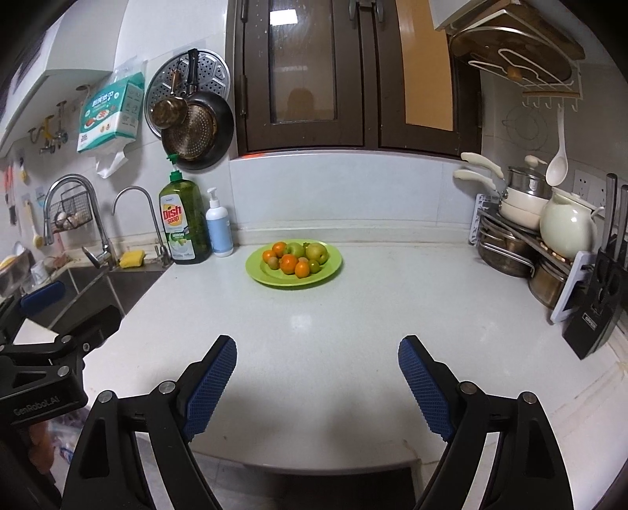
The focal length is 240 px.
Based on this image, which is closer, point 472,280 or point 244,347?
point 244,347

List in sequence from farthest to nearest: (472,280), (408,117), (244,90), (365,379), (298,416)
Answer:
(408,117), (244,90), (472,280), (365,379), (298,416)

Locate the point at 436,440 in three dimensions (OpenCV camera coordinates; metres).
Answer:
(0.137, 0.196, 0.202)

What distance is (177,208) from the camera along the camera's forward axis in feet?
1.684

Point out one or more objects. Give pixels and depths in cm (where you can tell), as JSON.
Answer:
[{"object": "knife block", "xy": [596, 314]}, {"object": "green plate", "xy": [293, 279], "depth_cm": 50.8}]

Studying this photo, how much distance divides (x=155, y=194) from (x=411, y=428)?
84.8cm

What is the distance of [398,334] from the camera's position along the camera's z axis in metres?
0.364

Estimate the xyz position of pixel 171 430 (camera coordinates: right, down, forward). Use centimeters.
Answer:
(-4.5, 4.9, 5.2)

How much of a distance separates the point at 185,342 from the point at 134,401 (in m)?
0.336

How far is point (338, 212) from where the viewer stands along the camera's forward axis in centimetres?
65.1

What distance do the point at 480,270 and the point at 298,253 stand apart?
0.467 metres

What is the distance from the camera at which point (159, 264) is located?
0.640 m

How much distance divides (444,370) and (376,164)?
60.1 centimetres

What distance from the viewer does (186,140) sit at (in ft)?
1.643

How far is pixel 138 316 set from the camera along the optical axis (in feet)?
1.324

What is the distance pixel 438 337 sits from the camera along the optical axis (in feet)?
1.140

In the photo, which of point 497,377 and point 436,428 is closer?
point 436,428

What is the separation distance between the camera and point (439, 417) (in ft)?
0.219
